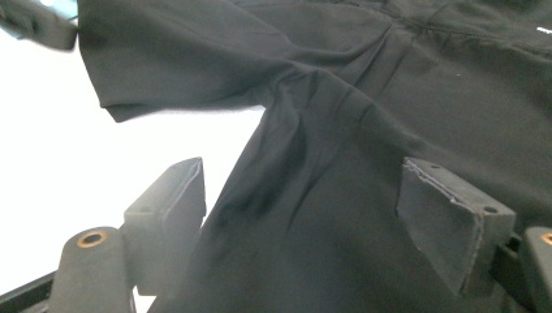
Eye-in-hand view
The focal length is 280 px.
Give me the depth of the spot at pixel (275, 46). Estimated at 21.3 centimeters.
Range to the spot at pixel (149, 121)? Close to 19.3 centimeters.
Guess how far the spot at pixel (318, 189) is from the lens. The depth is 15.6 centimeters.
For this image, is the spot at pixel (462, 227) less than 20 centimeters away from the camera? yes
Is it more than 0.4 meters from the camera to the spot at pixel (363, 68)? no
